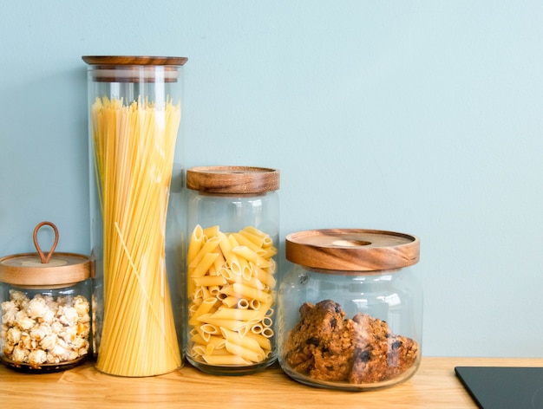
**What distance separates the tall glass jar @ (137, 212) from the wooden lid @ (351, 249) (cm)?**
approximately 20.5 cm

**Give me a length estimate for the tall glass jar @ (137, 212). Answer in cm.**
approximately 29.9 cm

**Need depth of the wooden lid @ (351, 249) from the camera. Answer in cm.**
approximately 102.3 cm

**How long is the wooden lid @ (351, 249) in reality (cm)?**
approximately 12.2 cm

